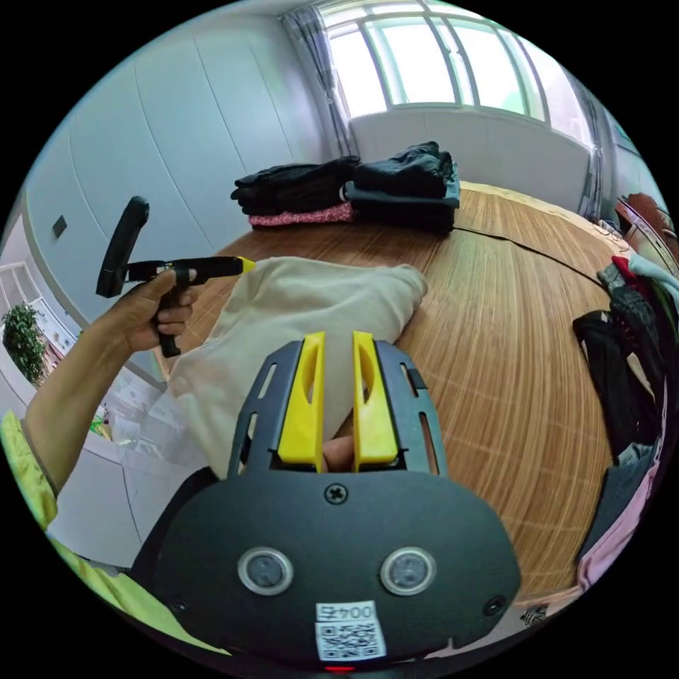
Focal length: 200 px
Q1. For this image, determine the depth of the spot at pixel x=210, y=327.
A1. 39.9 centimetres.

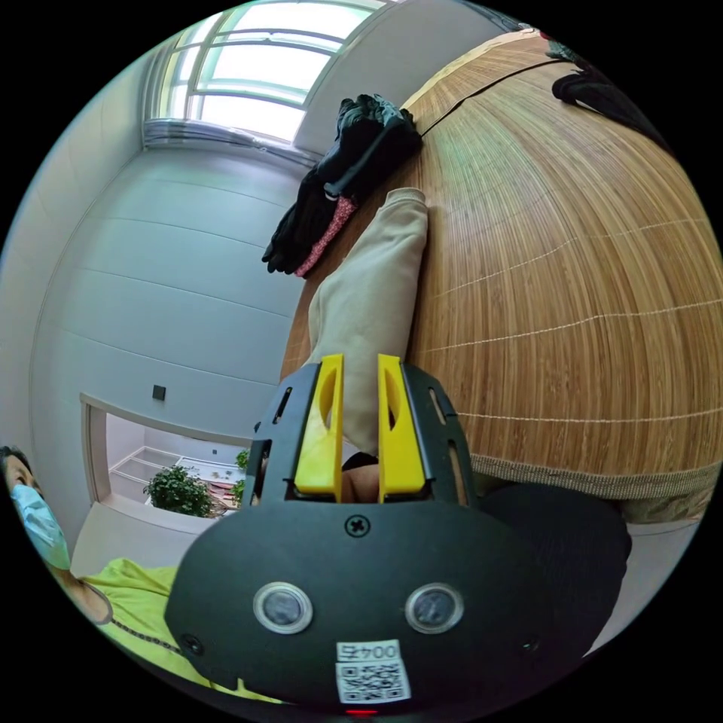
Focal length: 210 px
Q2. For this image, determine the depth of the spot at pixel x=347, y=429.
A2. 20.9 centimetres.

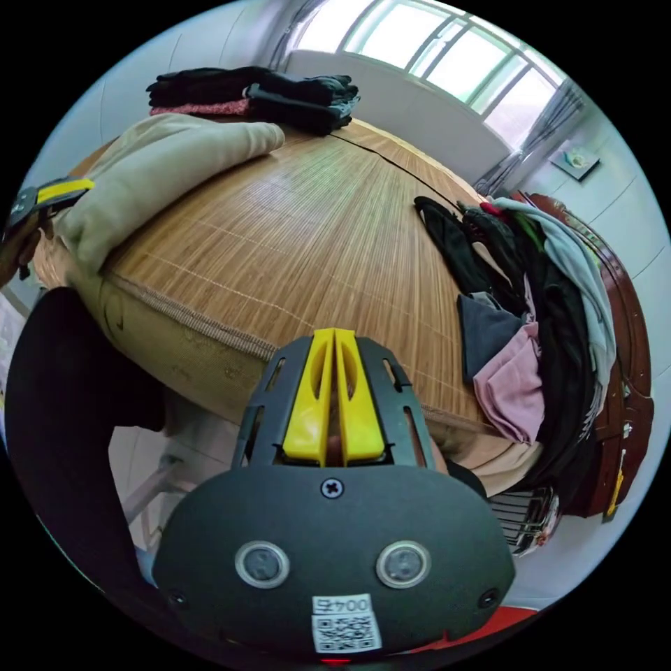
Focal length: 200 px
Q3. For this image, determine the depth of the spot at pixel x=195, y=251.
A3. 14.9 centimetres.

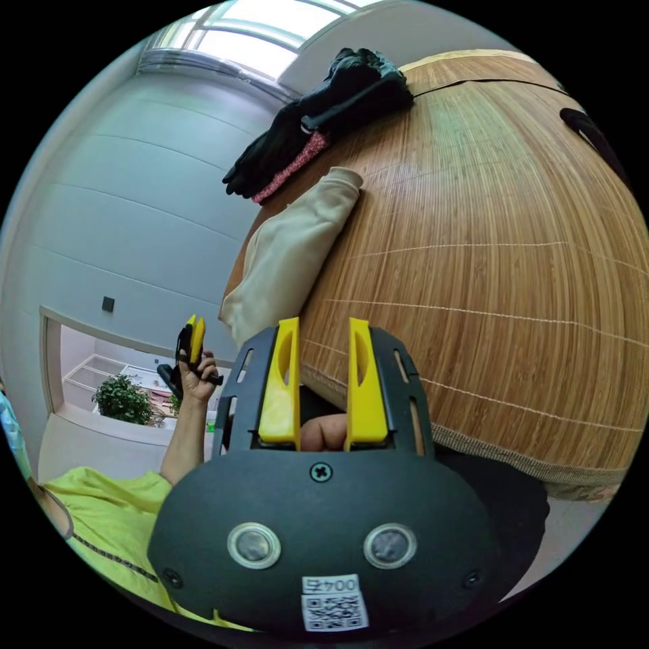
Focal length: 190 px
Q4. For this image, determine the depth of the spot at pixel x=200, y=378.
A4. 34.3 centimetres.

